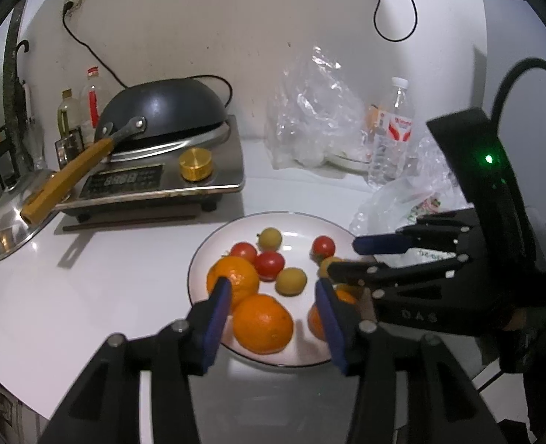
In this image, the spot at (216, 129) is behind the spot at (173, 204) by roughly 3.1 inches.
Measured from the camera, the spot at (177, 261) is 9.2 inches away.
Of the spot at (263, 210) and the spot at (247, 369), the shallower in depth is the spot at (247, 369).
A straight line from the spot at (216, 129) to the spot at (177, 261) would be 9.5 inches long.
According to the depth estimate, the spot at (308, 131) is 15.5 inches from the camera.
